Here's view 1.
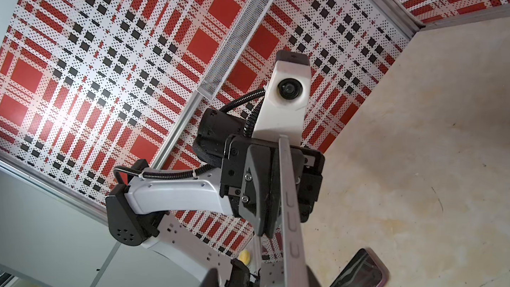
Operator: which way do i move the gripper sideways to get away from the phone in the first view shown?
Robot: Left
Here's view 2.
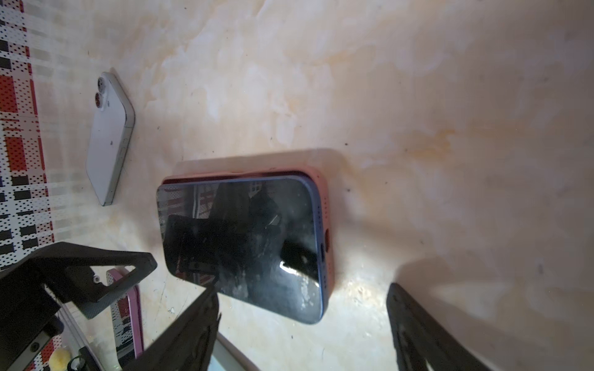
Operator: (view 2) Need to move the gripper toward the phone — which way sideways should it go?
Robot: Left
